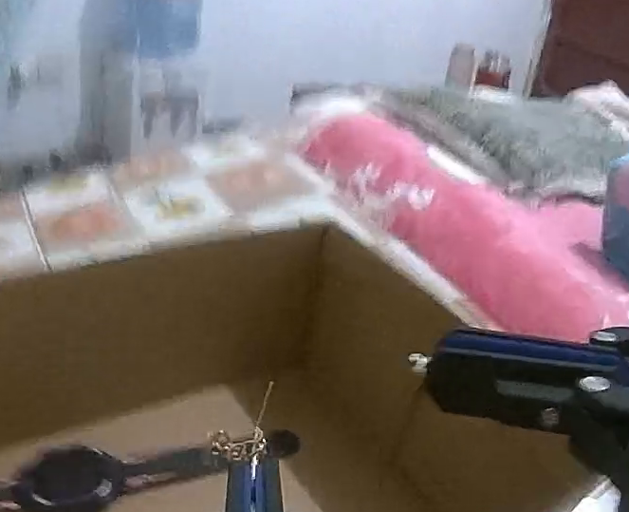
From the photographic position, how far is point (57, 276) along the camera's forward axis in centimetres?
26.7

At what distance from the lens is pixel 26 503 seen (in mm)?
251

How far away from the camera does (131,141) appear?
5.713ft

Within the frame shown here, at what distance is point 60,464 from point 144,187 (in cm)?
38.1

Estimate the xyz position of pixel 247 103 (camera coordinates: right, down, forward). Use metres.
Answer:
(-0.244, -0.581, 2.152)

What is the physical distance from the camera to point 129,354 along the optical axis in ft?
1.03

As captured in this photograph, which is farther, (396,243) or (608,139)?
(608,139)

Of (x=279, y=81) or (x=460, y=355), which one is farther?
(x=279, y=81)

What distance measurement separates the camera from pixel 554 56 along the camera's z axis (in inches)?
113.78

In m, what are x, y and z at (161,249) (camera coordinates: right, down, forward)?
(-0.079, -0.004, 0.297)

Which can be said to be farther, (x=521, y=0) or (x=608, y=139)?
(x=521, y=0)

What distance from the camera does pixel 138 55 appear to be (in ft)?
5.34

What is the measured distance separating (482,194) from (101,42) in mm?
1529

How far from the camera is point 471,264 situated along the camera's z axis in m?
0.56

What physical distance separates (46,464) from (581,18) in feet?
10.50

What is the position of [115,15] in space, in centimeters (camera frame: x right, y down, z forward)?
(-61.7, -79.7, 170.6)

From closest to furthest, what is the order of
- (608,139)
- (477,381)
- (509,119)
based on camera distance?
1. (477,381)
2. (509,119)
3. (608,139)

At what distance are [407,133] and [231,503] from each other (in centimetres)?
72.1

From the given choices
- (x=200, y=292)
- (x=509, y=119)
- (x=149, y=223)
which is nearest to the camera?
(x=200, y=292)

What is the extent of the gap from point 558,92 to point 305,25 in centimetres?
156.9

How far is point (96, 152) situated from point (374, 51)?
1.22m

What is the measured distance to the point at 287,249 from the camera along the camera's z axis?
13.62 inches

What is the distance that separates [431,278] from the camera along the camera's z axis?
0.51 m
